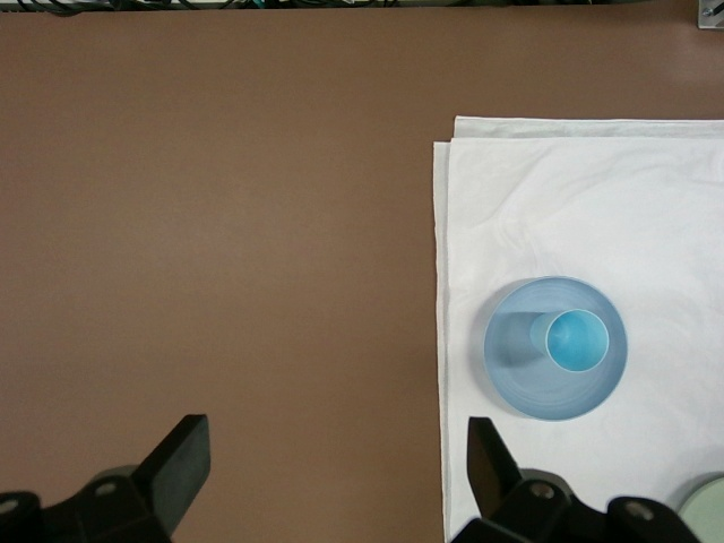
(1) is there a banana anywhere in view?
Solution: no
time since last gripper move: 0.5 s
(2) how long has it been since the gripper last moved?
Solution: 0.5 s
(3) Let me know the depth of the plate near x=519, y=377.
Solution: 60.8 cm.
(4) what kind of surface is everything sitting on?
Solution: a brown tabletop, partly covered by white cloth
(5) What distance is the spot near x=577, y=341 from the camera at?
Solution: 57.1 cm.
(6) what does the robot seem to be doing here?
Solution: setting or clearing a table
